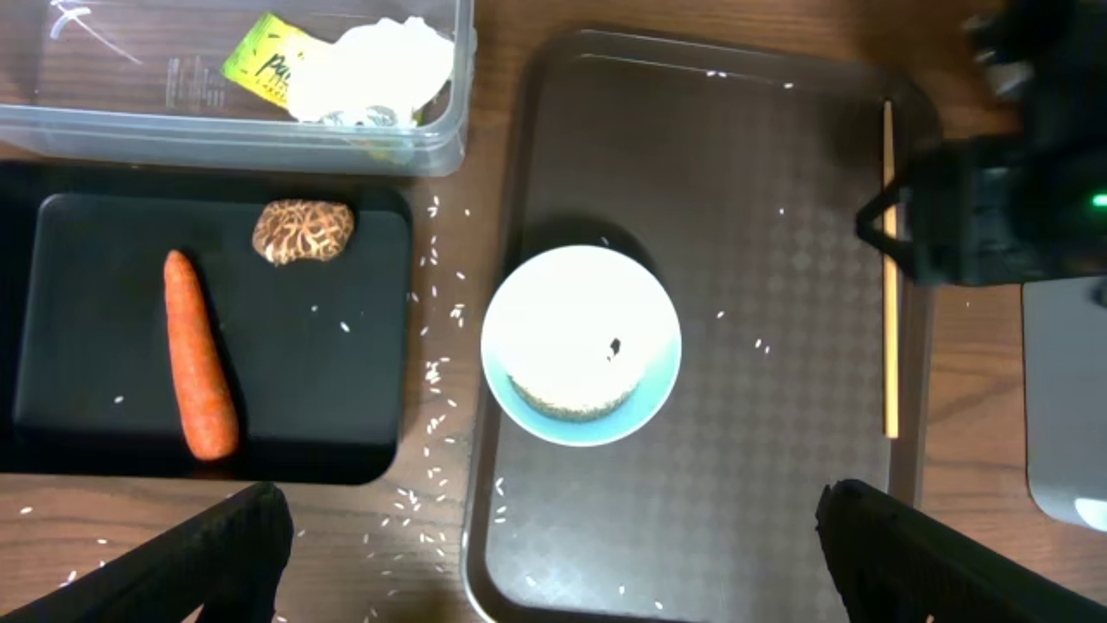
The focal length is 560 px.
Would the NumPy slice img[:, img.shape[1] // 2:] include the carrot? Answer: no
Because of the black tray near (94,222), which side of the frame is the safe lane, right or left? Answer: right
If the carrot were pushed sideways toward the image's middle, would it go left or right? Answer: right
